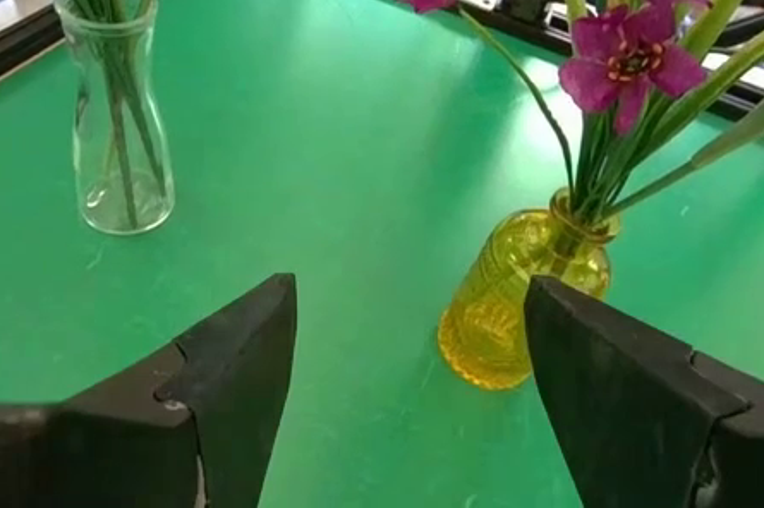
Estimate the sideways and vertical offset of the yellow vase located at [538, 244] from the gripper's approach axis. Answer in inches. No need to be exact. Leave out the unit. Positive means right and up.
3, -2
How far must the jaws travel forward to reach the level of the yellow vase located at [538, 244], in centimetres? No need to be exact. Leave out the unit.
15
